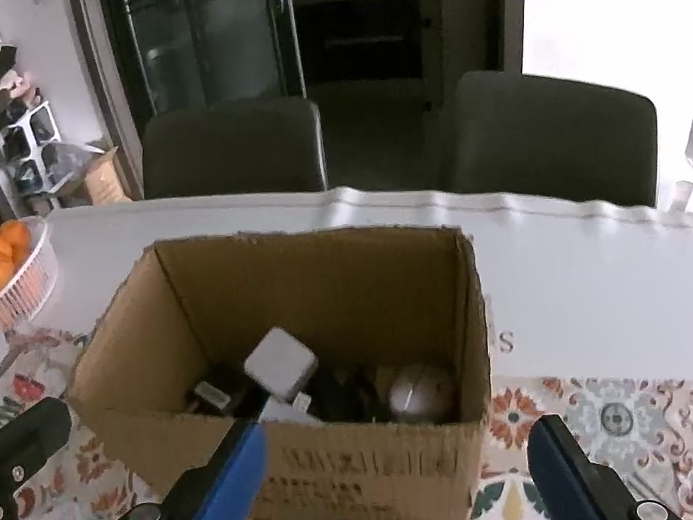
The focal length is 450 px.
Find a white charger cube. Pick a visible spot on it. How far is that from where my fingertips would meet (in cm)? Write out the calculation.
Where the fingertips would meet: at (399, 430), depth ≈ 12.9 cm
White charger cube: at (281, 365), depth ≈ 32.6 cm
Forward = object depth - fingertip depth = 32.6 - 12.9 = 19.7 cm
Right of the fingertips ≈ -8.6 cm
Down from the fingertips ≈ 0.7 cm
Total distance = sqrt(forward^2 + right^2 + down^2) = sqrt(19.7^2 + (-8.6)^2 + 0.7^2) = 21.5 cm
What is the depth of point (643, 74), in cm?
110.1
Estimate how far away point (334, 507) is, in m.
0.256
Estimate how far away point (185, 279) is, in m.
0.323
